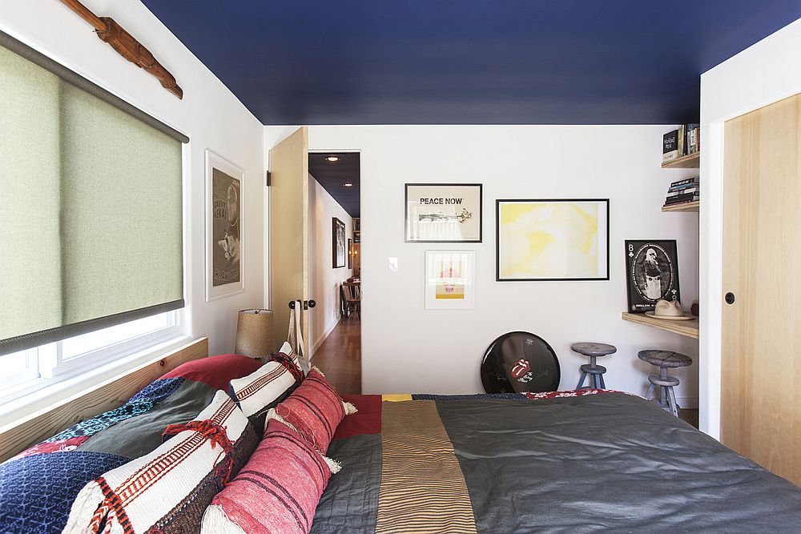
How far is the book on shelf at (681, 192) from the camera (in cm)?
341.0
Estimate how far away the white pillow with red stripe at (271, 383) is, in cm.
155.9
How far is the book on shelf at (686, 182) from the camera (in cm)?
344.1
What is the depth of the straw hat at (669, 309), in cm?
331.4
